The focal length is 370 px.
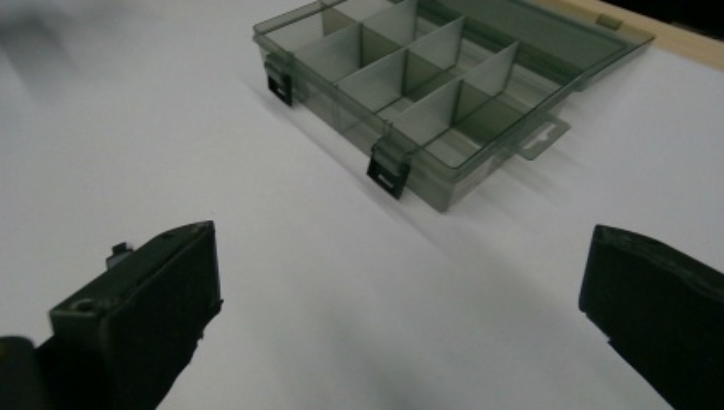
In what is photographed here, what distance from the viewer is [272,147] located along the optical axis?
26.0 centimetres

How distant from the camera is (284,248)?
21.2 centimetres

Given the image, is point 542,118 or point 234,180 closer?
point 542,118

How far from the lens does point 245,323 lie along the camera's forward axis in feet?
0.613

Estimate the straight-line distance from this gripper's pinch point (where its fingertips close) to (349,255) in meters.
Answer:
0.099

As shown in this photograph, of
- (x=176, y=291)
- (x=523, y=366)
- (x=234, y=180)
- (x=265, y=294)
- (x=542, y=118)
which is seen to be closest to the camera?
(x=176, y=291)

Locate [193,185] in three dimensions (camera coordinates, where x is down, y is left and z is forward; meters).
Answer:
(-0.013, 0.110, 0.242)

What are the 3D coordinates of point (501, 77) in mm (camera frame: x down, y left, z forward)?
(-93, -102, 271)

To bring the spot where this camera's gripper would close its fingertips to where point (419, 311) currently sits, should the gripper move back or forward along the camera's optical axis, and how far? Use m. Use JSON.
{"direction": "forward", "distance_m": 0.074}

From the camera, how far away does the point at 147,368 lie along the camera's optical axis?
0.206ft

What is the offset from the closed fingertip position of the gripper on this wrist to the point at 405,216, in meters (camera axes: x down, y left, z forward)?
(0.000, -0.017, 0.110)

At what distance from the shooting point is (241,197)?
0.771ft

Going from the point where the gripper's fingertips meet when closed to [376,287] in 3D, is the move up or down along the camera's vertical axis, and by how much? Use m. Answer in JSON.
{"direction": "down", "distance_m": 0.037}

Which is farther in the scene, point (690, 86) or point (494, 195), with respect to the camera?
point (690, 86)

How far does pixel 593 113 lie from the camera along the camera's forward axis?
272 millimetres

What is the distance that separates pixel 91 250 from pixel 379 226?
17.0cm

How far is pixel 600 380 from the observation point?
164mm

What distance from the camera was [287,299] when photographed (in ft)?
0.634

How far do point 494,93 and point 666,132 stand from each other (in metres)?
0.121

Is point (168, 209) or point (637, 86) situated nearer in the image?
point (168, 209)

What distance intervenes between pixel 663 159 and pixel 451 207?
0.488 feet

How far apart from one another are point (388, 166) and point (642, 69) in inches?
9.80

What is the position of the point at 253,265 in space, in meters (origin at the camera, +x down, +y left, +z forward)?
(0.034, 0.060, 0.206)

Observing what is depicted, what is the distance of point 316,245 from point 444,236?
7.3 cm

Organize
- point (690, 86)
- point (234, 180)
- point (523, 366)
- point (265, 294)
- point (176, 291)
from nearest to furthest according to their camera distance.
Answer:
point (176, 291) → point (523, 366) → point (265, 294) → point (234, 180) → point (690, 86)

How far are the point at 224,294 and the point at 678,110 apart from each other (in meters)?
0.337

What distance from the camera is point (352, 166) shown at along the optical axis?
24.7 cm
